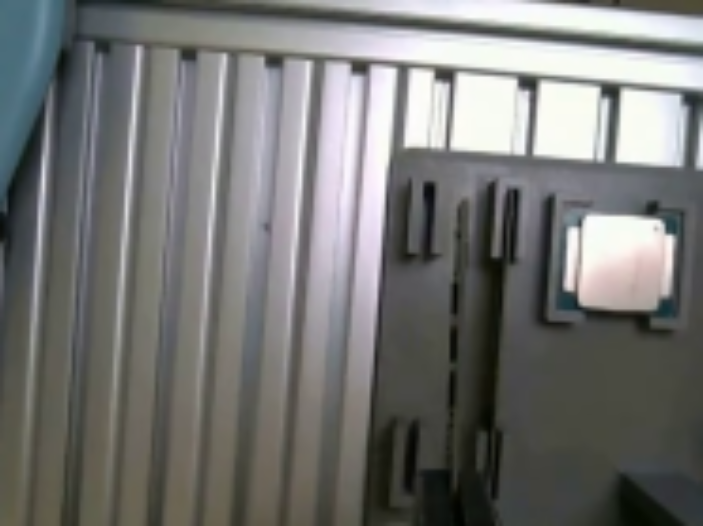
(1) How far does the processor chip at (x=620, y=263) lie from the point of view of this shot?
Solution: Somewhere near 27.6 cm.
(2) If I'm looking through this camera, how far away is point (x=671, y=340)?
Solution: 28.7 cm, roughly.
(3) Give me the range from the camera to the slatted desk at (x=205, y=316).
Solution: I'd estimate 30.7 cm.
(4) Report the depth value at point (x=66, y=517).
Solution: 30.7 cm or so.
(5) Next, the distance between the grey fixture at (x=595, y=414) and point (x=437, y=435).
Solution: ~7.5 cm
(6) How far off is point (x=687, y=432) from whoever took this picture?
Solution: Point (x=687, y=432) sits about 28.5 cm away.
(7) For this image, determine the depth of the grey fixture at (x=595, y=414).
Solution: 28.8 cm, roughly.
